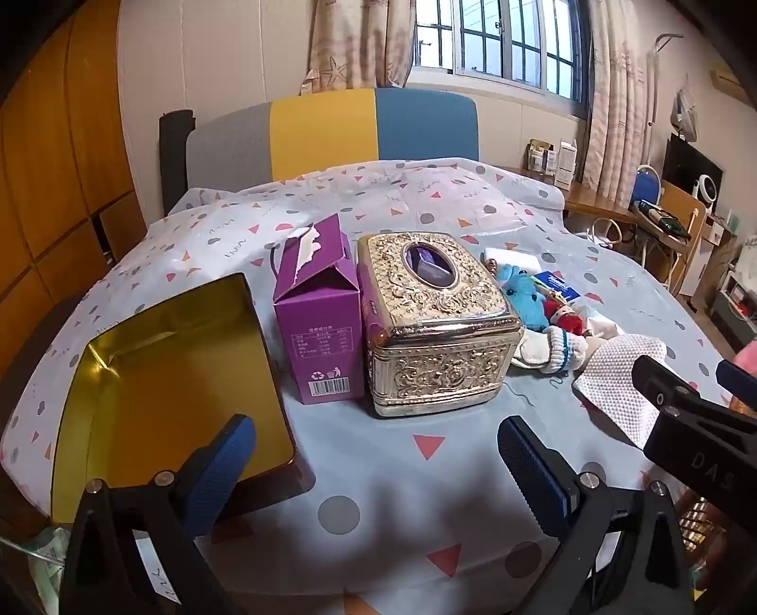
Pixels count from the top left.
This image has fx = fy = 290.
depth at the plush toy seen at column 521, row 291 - 31 cm
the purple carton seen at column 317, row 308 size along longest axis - 15 cm
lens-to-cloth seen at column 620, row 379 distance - 22 cm
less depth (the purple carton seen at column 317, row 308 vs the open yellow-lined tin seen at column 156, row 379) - the purple carton
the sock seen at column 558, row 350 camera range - 26 cm
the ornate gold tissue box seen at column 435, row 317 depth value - 20 cm
